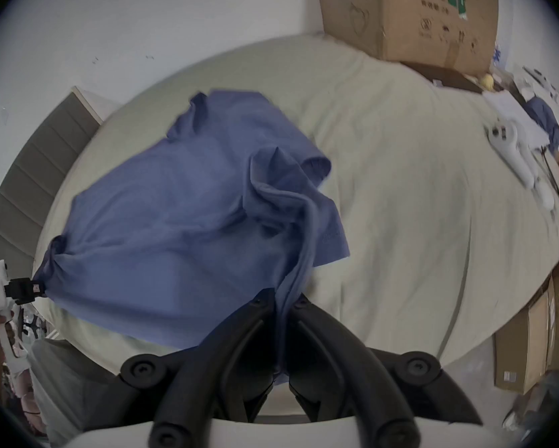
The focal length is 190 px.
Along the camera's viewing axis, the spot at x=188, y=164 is 24 cm out.
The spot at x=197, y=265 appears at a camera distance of 17 cm.
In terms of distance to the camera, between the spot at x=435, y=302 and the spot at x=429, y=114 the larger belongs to the spot at x=429, y=114.
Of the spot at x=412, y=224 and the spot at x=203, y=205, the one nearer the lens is the spot at x=412, y=224.
